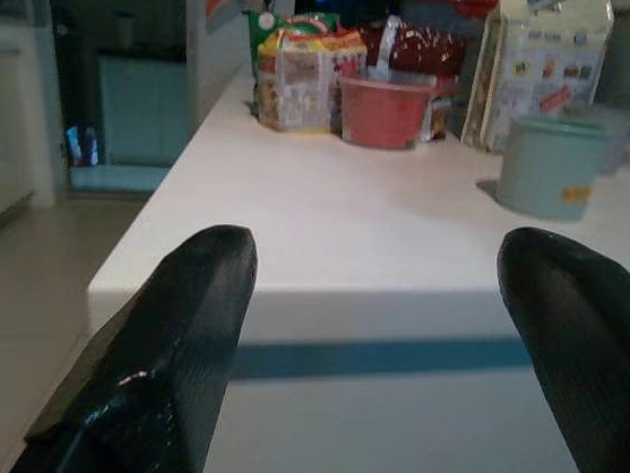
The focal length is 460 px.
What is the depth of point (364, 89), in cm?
56.6
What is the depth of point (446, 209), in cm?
39.4
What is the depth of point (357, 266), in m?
0.278
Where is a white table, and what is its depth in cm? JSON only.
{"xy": [352, 235], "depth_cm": 32.0}
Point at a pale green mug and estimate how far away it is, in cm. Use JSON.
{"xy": [551, 166], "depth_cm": 37.8}
